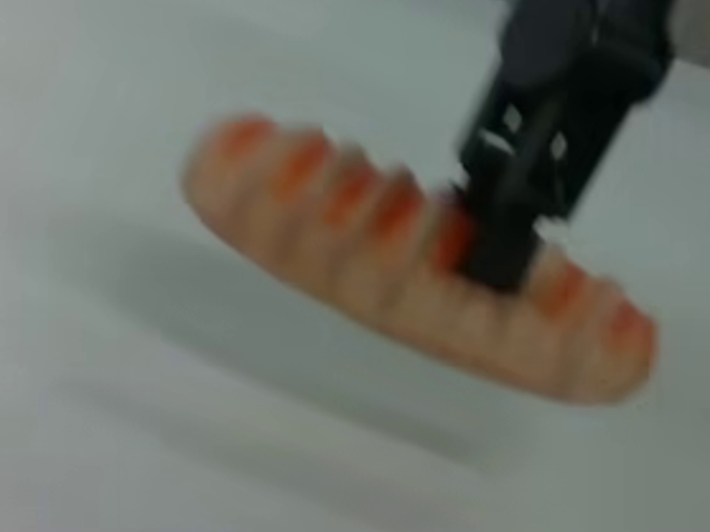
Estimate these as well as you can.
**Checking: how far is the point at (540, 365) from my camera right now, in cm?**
42.6 centimetres

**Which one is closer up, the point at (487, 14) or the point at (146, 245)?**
the point at (146, 245)

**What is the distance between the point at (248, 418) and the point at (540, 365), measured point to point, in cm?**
9.2 centimetres

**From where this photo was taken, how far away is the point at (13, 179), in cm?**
55.1 centimetres

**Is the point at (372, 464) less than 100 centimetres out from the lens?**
yes

